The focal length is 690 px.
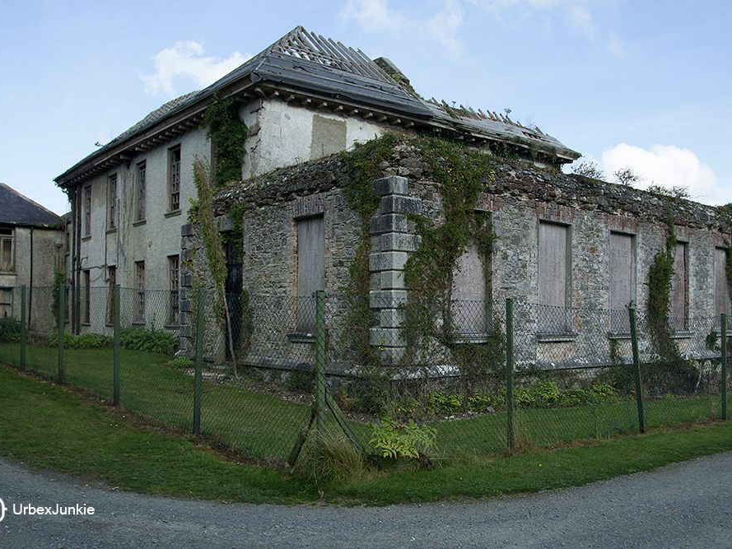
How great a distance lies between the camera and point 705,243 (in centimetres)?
1620

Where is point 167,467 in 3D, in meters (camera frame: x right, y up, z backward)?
(-2.01, -1.96, -6.98)

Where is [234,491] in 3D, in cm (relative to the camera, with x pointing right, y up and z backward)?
(-120, -198, -626)

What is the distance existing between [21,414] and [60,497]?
3974 mm

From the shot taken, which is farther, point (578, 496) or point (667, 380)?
point (667, 380)

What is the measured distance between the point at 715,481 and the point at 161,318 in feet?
51.4

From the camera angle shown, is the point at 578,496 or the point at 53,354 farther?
the point at 53,354

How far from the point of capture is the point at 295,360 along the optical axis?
38.6ft

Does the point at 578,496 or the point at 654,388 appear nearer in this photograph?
the point at 578,496

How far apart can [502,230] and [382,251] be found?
8.57 feet

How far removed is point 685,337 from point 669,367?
4.71 feet

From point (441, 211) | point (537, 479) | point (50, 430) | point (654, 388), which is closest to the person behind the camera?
point (537, 479)

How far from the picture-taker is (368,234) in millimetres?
10773

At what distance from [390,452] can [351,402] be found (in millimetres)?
3723

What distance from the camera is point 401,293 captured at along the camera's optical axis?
10.4 meters

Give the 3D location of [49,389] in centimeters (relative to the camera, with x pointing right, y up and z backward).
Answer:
(-515, -188, -1120)

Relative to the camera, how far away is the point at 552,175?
42.3ft

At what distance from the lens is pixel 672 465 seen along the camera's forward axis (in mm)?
7814

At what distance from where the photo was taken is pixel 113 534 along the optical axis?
504 centimetres

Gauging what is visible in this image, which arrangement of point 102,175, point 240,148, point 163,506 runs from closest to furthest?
point 163,506 < point 240,148 < point 102,175

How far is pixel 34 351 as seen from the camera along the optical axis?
1326cm

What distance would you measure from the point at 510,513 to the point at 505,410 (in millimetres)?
4981

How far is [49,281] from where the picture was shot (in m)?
29.0
